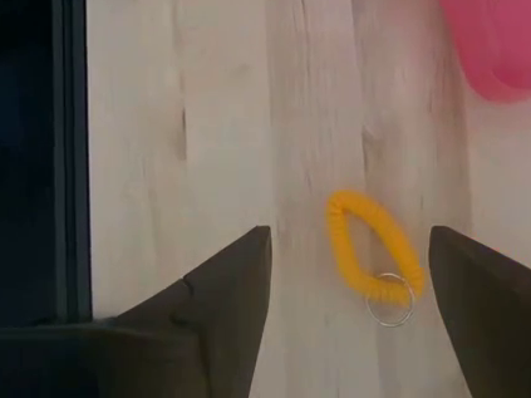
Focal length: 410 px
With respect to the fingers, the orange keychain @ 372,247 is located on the right.
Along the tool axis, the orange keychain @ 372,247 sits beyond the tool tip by 8.0 centimeters.
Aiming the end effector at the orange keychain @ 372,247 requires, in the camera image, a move down.
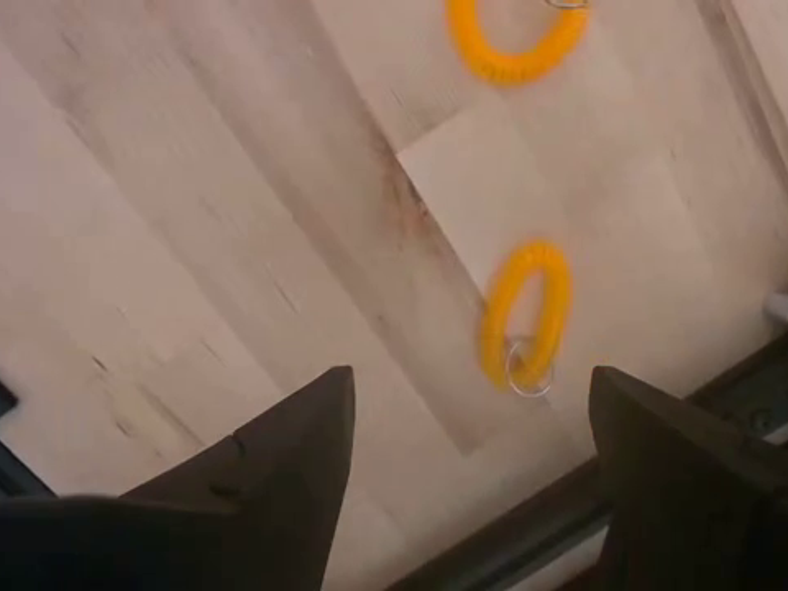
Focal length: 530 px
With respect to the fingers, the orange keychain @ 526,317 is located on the right.
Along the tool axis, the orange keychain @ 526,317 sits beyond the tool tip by 11.5 centimeters.
